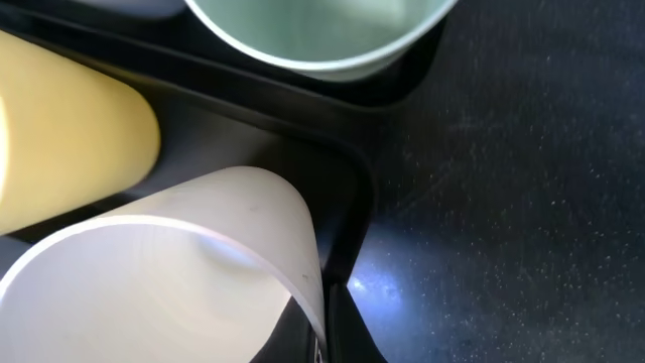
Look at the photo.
the spot at pixel (275, 118) to the spot at pixel (572, 175) straight line (mm) = 132
the spot at pixel (286, 35) to the spot at pixel (268, 313) straight line (mm) = 113
the spot at pixel (66, 136) to the spot at pixel (19, 126) straight line (mm) = 15
